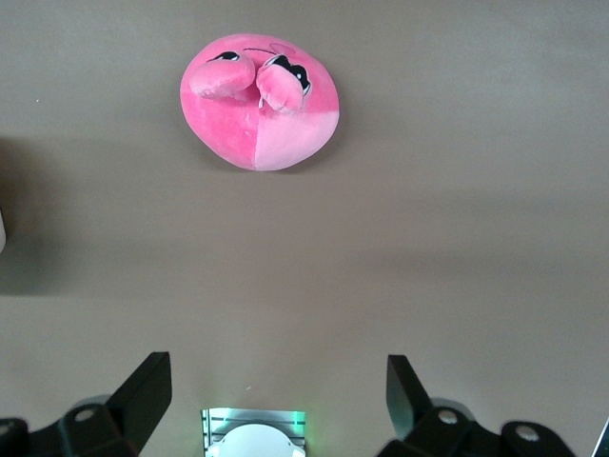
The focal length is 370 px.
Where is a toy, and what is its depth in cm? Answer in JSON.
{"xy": [261, 100], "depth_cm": 36.8}
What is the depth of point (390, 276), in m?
0.599
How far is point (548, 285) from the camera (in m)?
0.604
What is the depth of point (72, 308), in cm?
62.2
